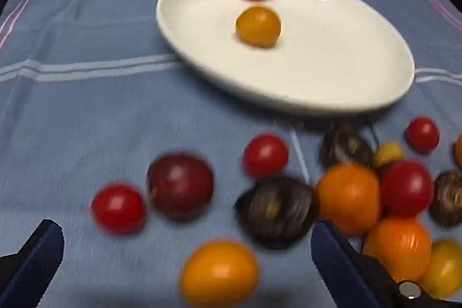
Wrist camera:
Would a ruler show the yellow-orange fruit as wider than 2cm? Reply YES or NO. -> YES
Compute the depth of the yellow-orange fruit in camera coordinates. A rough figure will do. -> 26cm
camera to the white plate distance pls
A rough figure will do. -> 26cm
